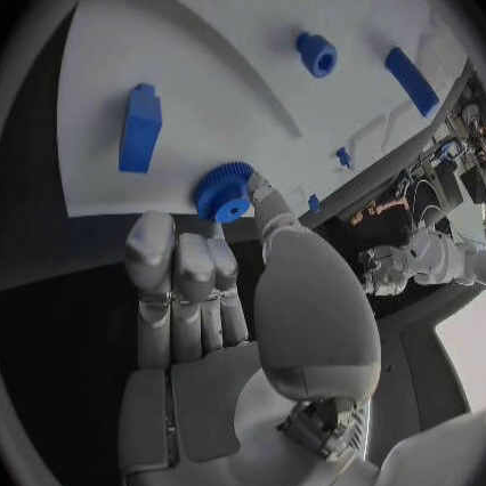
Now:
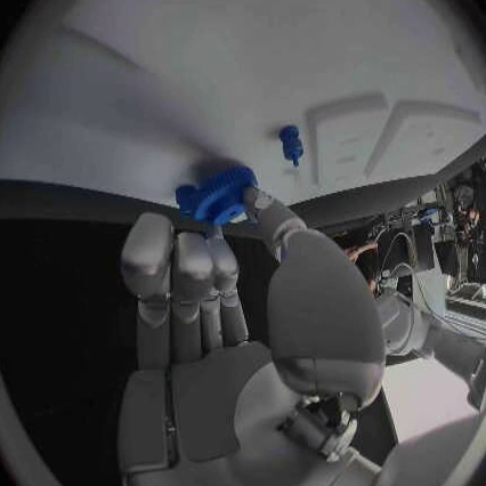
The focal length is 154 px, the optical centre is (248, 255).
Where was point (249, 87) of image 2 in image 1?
[328, 138]
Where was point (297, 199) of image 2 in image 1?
[339, 185]
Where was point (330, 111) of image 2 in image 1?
[360, 134]
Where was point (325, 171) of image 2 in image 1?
[358, 162]
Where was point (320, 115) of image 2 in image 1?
[355, 138]
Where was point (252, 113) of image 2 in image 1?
[326, 148]
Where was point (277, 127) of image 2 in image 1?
[335, 150]
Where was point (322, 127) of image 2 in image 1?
[357, 143]
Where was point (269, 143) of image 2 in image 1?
[330, 159]
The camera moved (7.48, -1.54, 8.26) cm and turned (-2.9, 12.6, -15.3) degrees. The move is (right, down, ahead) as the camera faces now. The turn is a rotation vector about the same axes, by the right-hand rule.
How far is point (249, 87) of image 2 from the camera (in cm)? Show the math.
Same point in image 1: (328, 138)
Lens distortion: too large to triangulate
Estimated depth: about 5.8 cm
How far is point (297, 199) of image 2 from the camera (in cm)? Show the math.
Same point in image 1: (339, 185)
Lens distortion: too large to triangulate
Estimated depth: about 22.4 cm
